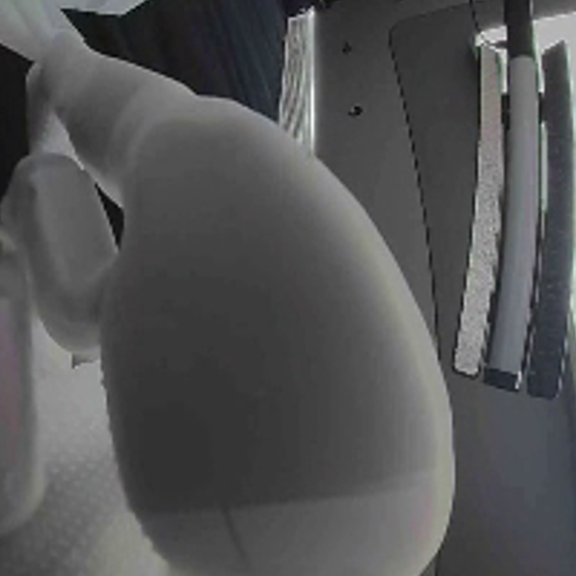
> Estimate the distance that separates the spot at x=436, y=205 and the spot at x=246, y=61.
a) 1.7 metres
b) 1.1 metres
b)
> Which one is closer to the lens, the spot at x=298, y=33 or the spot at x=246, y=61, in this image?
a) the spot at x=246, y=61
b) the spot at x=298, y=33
a)
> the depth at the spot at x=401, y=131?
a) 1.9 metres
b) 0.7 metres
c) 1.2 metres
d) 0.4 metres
a)
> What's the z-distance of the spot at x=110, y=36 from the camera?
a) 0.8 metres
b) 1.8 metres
a)
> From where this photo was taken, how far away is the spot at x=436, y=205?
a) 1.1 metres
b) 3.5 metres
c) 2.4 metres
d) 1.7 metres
d)
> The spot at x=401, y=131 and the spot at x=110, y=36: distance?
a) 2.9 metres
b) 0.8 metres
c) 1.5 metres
c)
